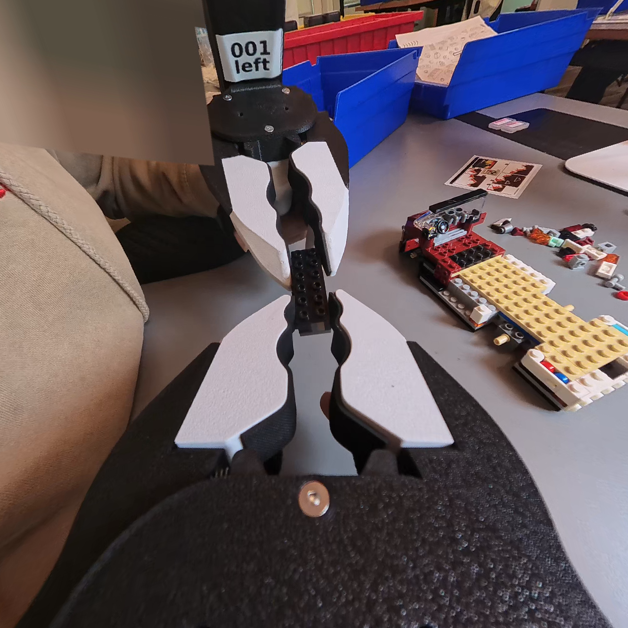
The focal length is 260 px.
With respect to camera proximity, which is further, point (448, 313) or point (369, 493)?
point (448, 313)

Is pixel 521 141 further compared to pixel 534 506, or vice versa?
pixel 521 141

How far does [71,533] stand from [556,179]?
1.545ft

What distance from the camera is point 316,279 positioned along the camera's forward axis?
0.460 feet

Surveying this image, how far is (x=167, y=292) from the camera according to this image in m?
0.27

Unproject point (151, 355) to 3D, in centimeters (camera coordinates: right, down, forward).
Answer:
(-13.6, 3.5, 22.2)

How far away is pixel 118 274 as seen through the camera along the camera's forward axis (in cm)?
20.8

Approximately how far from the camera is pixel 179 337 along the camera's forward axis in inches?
9.05

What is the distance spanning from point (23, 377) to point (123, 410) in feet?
0.19

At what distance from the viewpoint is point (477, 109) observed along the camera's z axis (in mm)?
496

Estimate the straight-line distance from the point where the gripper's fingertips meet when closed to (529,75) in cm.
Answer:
67.4

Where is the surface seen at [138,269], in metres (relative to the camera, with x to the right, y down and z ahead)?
(-0.187, -0.047, 0.280)

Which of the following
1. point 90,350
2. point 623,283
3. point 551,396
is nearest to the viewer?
point 551,396

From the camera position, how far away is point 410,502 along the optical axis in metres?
0.05

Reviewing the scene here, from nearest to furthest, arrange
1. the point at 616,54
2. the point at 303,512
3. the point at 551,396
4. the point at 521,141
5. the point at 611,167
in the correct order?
the point at 303,512, the point at 551,396, the point at 611,167, the point at 521,141, the point at 616,54

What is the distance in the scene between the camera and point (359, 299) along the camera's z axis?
0.760ft

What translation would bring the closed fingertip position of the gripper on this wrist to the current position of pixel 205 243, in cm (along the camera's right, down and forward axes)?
(-11.8, -6.8, 14.3)

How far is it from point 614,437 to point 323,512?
0.19 metres

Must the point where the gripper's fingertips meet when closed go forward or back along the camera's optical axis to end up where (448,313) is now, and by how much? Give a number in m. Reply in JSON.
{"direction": "forward", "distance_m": 0.065}

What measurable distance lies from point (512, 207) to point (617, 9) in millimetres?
2127

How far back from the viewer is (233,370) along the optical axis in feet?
0.27

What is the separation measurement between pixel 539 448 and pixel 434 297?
0.12 metres

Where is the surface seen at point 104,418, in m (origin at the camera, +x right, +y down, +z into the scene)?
(-0.132, 0.066, 0.166)

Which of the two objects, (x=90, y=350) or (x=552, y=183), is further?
(x=552, y=183)

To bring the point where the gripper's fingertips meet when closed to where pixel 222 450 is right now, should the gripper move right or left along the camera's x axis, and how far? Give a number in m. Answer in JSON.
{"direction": "left", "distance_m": 0.021}

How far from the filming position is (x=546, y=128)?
408 mm

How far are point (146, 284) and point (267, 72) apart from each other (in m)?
0.23
